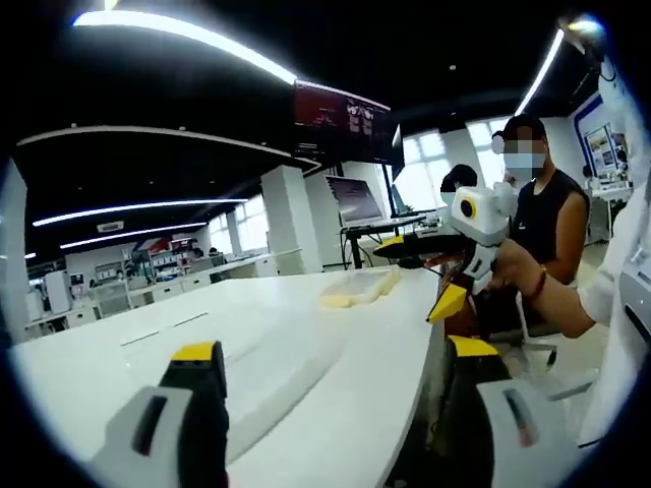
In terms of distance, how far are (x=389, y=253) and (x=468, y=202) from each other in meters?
0.131

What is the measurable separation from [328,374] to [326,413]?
6.0 cm

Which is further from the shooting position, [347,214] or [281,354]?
[347,214]

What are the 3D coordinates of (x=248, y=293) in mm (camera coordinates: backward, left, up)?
(-720, 298, -180)

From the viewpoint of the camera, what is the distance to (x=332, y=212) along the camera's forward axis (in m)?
4.937

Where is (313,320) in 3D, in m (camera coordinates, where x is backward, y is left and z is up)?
(-0.368, 0.032, -0.139)

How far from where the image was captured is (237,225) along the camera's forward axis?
5.728 meters

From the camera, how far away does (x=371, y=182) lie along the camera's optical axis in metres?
4.574

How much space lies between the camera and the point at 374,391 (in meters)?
0.155

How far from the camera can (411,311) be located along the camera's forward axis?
1.012 feet

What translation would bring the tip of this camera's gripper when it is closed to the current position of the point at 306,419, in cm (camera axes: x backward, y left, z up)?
(-0.8, 1.8, -9.5)

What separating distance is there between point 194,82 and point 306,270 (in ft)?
12.461

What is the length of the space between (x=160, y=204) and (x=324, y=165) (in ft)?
13.659

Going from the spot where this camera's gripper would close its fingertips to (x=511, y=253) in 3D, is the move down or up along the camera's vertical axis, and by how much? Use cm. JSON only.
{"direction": "up", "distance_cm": 3.6}

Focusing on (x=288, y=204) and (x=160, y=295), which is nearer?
(x=160, y=295)

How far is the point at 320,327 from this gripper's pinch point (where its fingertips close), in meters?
0.225

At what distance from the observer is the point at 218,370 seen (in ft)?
0.248

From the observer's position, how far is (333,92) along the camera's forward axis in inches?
30.93

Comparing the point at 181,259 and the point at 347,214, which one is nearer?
the point at 347,214

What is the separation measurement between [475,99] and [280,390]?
4.431m

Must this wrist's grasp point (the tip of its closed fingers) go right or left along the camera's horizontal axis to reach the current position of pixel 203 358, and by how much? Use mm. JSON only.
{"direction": "left", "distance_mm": 56}

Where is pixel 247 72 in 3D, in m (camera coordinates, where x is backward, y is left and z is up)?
(-1.679, 0.927, 1.892)

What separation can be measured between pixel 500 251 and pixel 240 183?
5.479 m

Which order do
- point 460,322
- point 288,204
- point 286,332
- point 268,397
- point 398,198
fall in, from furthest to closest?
point 288,204 → point 398,198 → point 460,322 → point 286,332 → point 268,397

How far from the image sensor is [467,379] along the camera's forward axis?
0.189ft

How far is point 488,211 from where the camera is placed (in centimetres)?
20.2

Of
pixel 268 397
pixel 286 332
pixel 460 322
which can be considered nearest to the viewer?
pixel 268 397
